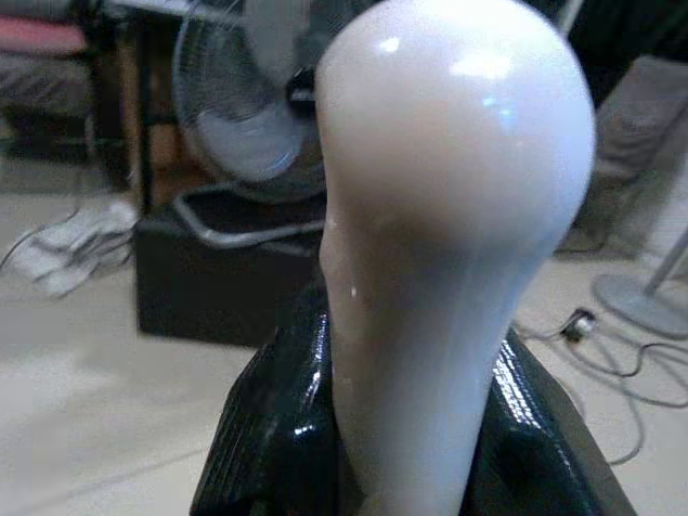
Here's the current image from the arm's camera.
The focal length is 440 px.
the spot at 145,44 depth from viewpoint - 0.822 m
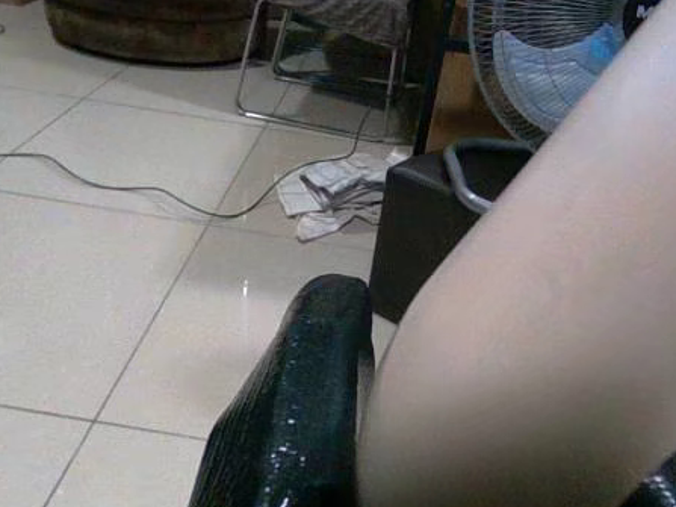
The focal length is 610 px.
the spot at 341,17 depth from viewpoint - 1.475 m
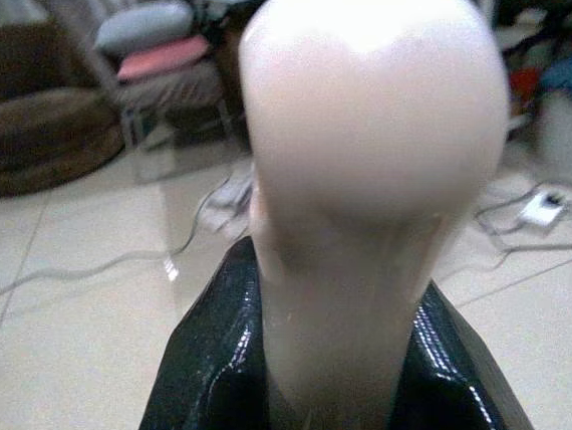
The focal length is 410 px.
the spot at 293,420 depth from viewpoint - 0.060 m
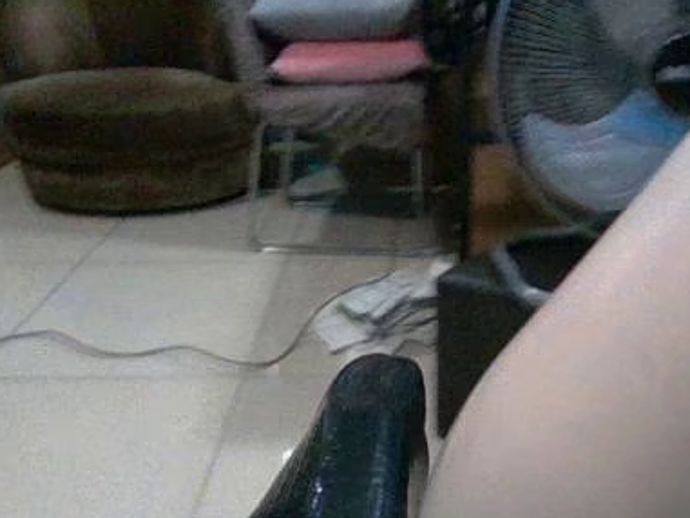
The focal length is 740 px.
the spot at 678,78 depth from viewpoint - 0.788 m
